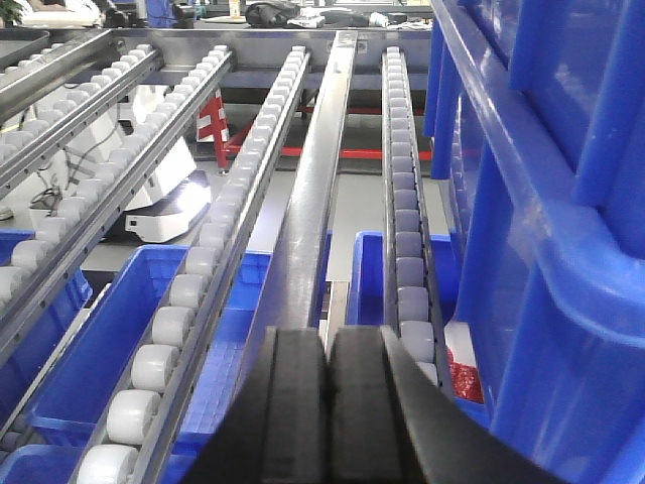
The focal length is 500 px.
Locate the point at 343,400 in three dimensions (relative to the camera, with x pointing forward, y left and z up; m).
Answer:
(0.090, -0.004, -0.032)

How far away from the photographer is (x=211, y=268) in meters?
0.419

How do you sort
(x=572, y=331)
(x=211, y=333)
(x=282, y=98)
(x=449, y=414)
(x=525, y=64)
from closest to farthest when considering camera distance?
(x=449, y=414), (x=572, y=331), (x=525, y=64), (x=211, y=333), (x=282, y=98)

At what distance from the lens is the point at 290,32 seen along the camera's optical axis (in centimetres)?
94.7

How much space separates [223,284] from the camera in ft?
1.386

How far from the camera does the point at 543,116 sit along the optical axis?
0.231 meters

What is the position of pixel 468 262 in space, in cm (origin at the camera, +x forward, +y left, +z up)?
(31.5, -9.2, -2.4)

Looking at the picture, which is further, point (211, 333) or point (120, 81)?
point (120, 81)

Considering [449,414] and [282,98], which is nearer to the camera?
[449,414]

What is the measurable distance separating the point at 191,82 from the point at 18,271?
45.7 centimetres

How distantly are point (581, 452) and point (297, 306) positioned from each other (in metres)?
0.177

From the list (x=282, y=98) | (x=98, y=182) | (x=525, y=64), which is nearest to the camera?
(x=525, y=64)

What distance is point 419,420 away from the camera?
3.10 inches

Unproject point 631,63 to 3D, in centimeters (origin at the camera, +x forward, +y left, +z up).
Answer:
(15.4, -9.5, 5.0)

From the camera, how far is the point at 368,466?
0.247ft

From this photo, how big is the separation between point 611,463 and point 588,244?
9.0 centimetres

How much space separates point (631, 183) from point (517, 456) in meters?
0.120

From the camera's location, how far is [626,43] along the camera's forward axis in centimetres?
15.2

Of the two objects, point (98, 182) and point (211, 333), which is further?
point (98, 182)

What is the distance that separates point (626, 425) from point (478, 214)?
140mm

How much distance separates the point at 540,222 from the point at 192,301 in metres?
0.280

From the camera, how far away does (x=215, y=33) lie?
3.085 ft

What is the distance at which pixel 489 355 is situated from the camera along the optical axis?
0.301m
